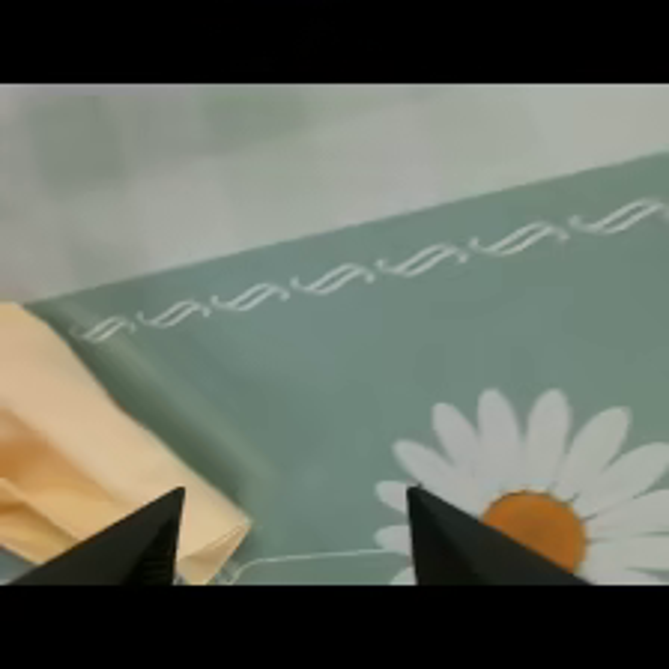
(1) Depth estimate for the spot at pixel (228, 195), please. I need it in millimeters. Digits only.
Solution: 285
(2) What's the depth to the spot at pixel (19, 413)? I need it in millimeters. Digits only.
Solution: 321
(3) Is the spot at pixel (126, 258) set back farther from the camera than the spot at pixel (634, 407)? Write 1 for yes and 0 for no.
Solution: 1
(4) How far away from the viewer does the spot at pixel (425, 213) sit? I need it in millimeters. Digits only.
Solution: 266
(5) Let me check the distance from the spot at pixel (228, 195) to the spot at pixel (425, 213). I need it in millimeters. Digits only.
Solution: 81
